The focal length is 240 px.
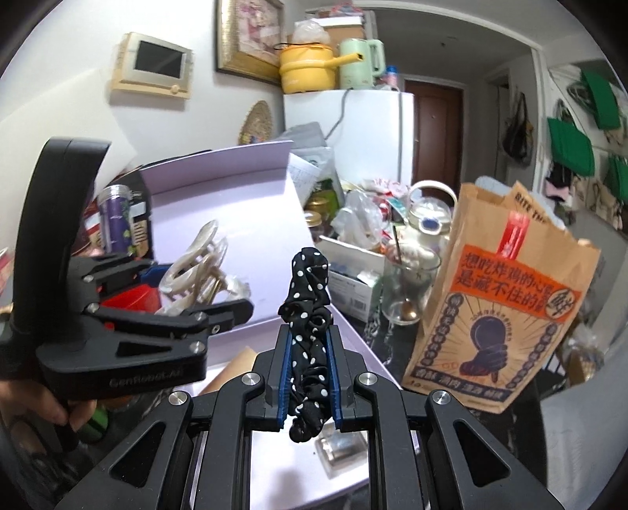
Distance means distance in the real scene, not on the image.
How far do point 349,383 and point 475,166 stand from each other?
3.584 m

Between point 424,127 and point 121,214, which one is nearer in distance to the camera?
point 121,214

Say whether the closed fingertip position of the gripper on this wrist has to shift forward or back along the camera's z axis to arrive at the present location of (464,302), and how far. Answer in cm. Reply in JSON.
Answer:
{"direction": "forward", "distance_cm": 5.0}

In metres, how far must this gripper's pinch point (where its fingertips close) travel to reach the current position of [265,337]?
0.197

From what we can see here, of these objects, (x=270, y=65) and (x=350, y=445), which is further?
(x=270, y=65)

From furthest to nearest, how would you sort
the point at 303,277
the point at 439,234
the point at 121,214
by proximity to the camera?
the point at 439,234 → the point at 121,214 → the point at 303,277

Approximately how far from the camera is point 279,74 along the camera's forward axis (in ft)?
2.463

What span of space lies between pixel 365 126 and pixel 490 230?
809mm

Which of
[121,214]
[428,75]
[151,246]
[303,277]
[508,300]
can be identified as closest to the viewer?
[303,277]

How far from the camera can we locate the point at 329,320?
110 millimetres

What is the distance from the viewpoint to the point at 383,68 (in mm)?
659

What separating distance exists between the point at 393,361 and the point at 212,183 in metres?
0.365

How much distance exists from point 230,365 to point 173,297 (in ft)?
0.409

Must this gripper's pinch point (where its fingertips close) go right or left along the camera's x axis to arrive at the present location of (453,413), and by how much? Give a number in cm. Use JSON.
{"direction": "right", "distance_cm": 4.1}

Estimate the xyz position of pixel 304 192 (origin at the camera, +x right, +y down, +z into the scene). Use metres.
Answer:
(-0.010, -0.154, 0.479)

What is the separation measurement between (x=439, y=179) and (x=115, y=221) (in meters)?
3.893

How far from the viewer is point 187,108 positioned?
18.75 inches

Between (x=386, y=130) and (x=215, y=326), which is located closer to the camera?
(x=215, y=326)

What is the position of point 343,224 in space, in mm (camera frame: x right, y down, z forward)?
(59, -75, 412)

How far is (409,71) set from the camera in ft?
7.797

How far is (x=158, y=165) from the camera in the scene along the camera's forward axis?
0.854ft

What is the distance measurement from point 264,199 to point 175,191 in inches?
5.46

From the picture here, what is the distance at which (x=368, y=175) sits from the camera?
0.866 metres

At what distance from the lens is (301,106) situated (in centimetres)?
79.1

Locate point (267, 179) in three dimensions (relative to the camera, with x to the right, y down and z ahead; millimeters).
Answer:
(-65, -136, 349)

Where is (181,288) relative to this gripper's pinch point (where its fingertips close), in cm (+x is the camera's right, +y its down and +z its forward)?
(-8.7, -2.3, 1.7)

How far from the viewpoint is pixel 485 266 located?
155mm
